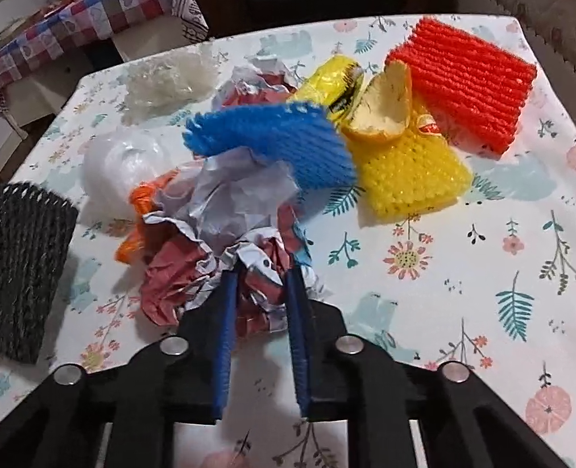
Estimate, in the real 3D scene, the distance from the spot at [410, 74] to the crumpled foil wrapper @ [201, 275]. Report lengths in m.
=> roughly 0.161 metres
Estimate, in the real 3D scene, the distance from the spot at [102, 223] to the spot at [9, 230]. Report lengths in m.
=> roughly 0.082 metres
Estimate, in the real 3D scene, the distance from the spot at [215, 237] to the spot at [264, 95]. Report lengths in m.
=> roughly 0.127 metres
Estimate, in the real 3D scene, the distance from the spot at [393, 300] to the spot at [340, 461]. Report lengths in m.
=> roughly 0.073 metres
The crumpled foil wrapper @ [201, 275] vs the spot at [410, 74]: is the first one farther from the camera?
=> No
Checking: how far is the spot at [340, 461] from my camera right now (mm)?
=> Its depth is about 114 millimetres.
